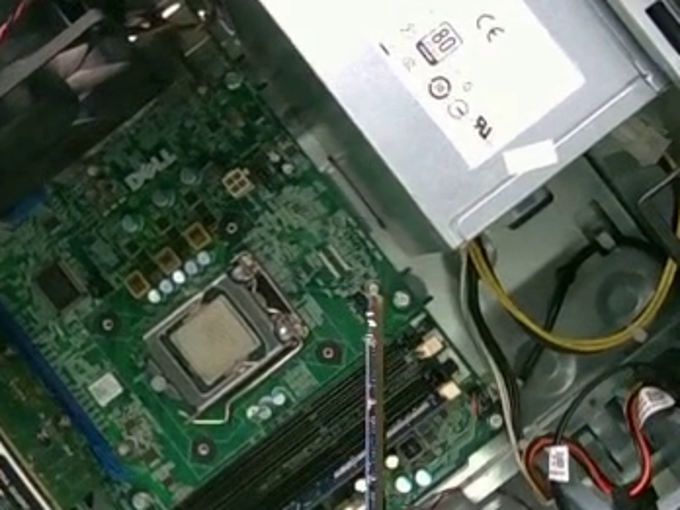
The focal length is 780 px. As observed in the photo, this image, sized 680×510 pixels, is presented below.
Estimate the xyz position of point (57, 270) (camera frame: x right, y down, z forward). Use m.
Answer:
(-0.134, 0.007, 0.365)

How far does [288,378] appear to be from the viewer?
1.207ft

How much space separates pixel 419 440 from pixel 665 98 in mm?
196

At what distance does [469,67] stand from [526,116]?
0.072 feet

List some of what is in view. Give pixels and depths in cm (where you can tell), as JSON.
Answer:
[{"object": "processor socket", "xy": [217, 340], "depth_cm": 36.2}, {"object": "yellow cables", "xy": [587, 344]}]

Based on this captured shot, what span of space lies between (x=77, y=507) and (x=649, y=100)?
263 mm

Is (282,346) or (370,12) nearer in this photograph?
(370,12)

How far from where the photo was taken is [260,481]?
36.1 centimetres

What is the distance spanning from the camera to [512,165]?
0.750 feet

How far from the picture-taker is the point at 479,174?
0.228 metres

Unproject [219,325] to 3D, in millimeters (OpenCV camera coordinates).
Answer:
(-56, 33, 362)

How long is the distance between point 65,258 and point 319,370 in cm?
13.2

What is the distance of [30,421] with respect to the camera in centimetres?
31.9

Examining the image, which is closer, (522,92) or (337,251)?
(522,92)

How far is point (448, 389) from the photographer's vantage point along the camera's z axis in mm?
349

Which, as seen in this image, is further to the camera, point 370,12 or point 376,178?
point 376,178

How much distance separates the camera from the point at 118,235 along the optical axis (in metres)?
0.369

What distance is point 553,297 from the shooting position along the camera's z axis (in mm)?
378
